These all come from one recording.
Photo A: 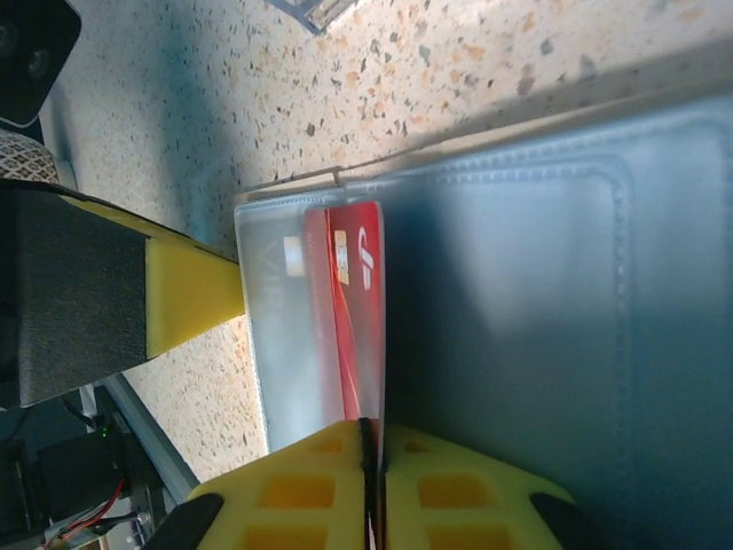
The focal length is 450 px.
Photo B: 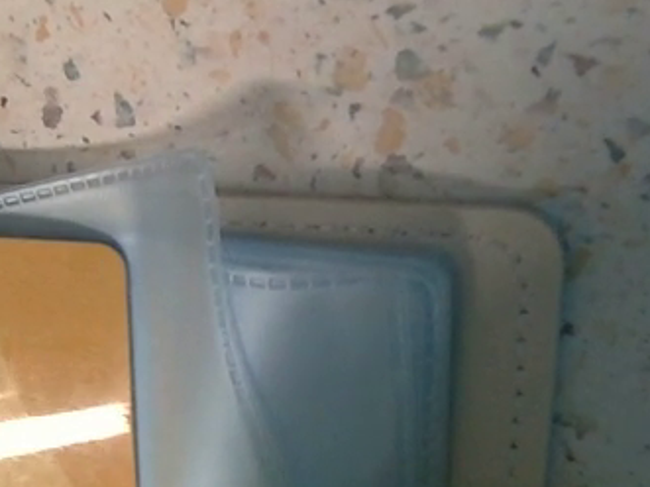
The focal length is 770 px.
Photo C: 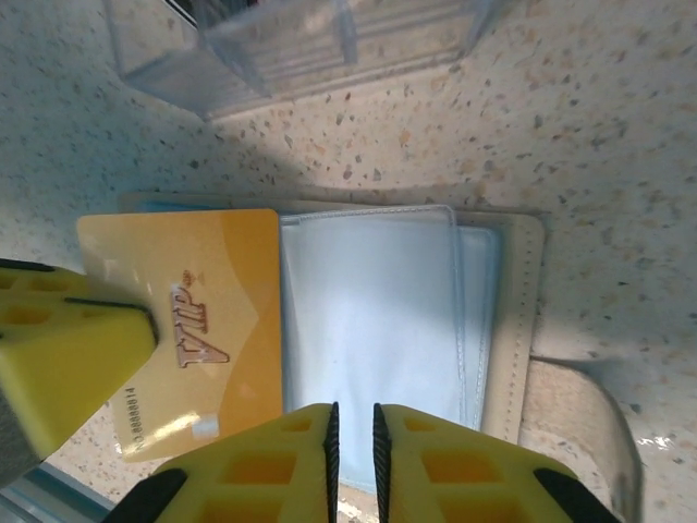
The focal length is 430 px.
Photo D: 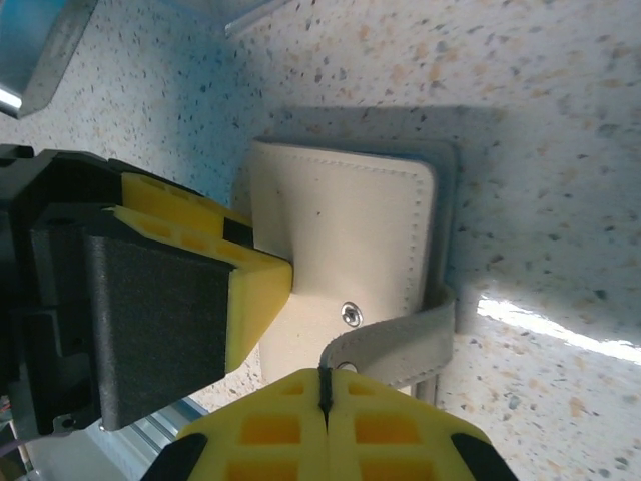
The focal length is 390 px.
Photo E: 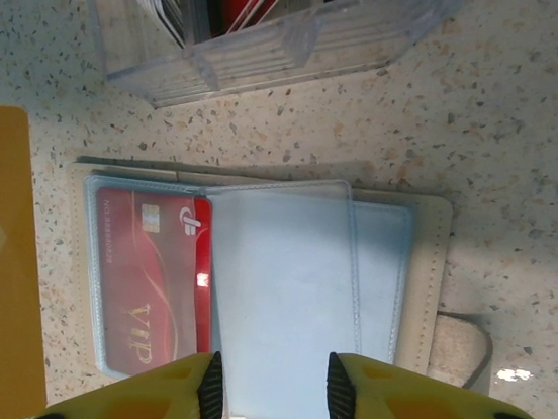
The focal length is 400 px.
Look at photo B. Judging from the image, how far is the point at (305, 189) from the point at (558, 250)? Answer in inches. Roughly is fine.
1 in.
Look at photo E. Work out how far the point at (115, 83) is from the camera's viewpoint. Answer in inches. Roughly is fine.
6 in.
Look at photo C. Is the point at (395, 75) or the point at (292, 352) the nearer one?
The point at (395, 75).
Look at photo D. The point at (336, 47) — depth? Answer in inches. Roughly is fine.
5 in.
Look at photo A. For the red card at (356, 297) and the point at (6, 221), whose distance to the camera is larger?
The point at (6, 221).
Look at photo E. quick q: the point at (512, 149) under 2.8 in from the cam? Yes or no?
No.
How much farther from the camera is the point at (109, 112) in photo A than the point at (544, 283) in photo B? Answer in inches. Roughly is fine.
8 in.
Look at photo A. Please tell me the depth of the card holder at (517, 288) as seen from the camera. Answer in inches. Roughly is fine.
3 in.
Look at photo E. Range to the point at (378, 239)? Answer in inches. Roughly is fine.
5 in.
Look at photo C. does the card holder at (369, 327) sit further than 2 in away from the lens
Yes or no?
Yes.
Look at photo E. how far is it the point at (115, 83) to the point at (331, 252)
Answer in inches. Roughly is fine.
4 in.
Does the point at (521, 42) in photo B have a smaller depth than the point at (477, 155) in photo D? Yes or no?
Yes.
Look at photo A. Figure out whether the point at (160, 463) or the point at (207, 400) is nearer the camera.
The point at (207, 400).
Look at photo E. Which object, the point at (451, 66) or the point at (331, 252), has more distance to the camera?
The point at (331, 252).
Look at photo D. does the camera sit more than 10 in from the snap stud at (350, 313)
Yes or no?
No.
